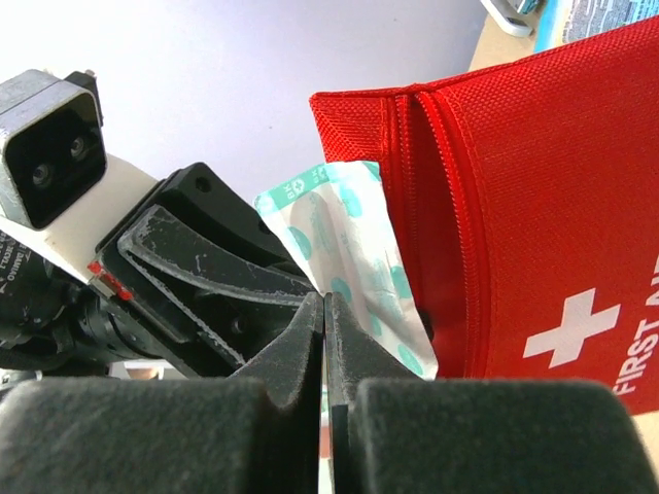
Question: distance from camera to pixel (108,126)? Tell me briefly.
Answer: From where the picture was taken, pixel (108,126) is about 0.52 meters away.

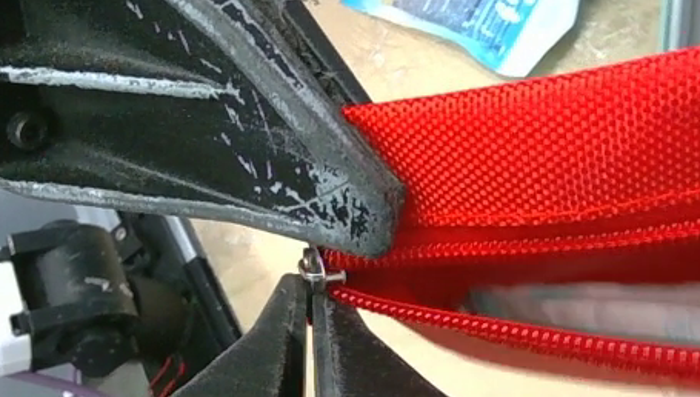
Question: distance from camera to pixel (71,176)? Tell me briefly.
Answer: From where the picture was taken, pixel (71,176) is about 0.12 meters away.

